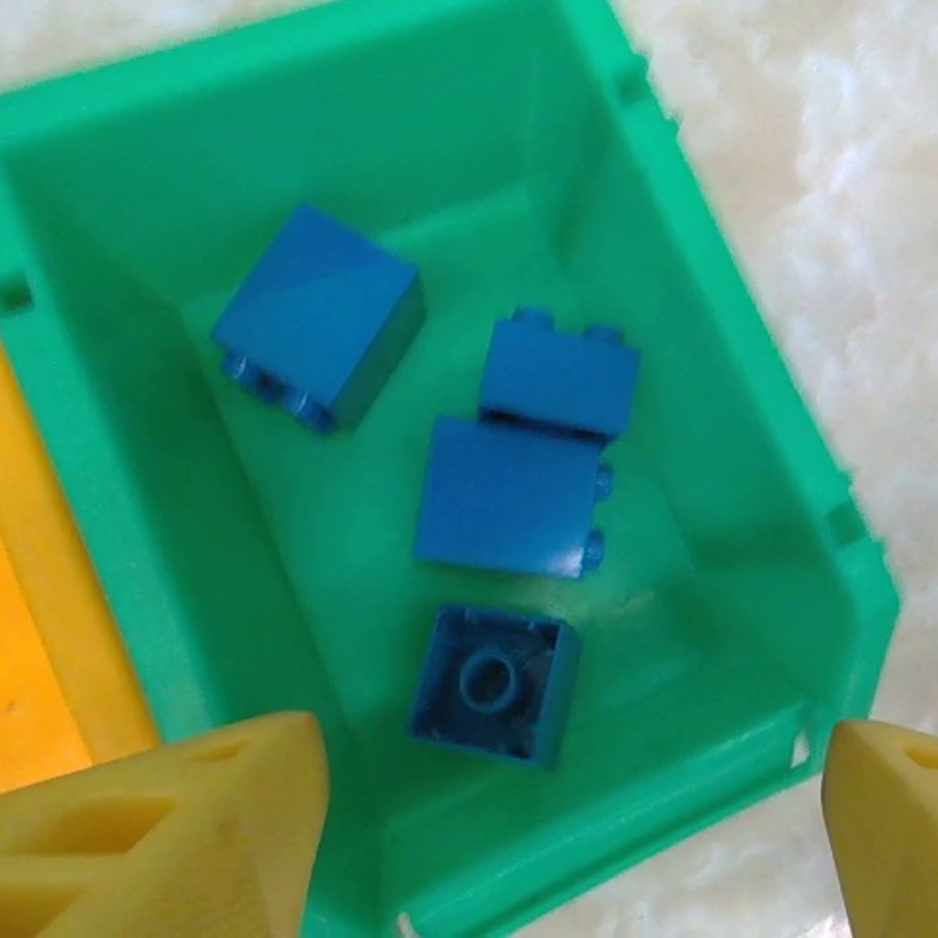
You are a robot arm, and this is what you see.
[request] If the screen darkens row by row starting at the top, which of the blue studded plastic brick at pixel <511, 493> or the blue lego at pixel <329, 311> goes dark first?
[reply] the blue lego
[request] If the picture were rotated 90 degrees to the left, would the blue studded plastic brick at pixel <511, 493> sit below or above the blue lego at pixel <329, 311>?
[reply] above
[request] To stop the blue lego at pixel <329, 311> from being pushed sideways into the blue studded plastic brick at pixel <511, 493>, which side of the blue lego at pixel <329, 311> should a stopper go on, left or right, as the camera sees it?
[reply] right
